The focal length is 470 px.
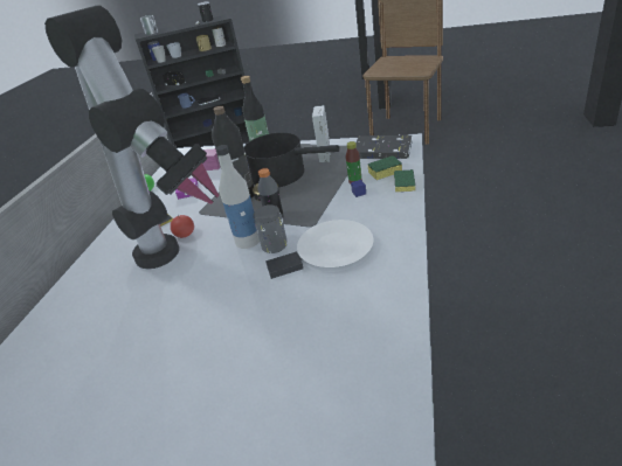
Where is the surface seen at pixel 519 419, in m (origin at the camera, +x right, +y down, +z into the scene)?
(0.650, 0.582, 1.458)

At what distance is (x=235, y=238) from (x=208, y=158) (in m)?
0.538

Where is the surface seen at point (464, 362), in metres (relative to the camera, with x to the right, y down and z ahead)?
(0.545, 0.459, 1.654)

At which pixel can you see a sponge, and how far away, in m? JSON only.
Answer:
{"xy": [405, 180], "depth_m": 1.450}

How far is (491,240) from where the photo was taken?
2.161 m

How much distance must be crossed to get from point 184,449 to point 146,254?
61.0cm

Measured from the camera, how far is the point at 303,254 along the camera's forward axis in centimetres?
124.6

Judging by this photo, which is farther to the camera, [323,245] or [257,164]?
[257,164]

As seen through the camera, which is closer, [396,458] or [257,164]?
[396,458]

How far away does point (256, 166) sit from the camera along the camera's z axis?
154.4 centimetres

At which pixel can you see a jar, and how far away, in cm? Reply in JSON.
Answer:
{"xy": [270, 229], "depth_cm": 123.8}

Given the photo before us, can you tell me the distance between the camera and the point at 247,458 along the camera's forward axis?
83.2 cm

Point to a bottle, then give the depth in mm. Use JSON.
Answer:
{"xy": [253, 111], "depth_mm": 1683}

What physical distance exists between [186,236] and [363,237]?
533 millimetres

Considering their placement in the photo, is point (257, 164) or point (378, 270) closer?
point (378, 270)

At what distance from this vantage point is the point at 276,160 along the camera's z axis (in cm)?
151.9

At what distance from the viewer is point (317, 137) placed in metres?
1.621

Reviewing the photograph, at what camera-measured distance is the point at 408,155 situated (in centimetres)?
161.9

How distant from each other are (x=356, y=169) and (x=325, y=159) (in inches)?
8.41

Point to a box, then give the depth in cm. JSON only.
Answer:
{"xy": [284, 265], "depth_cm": 120.9}

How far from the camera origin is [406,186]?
4.686ft
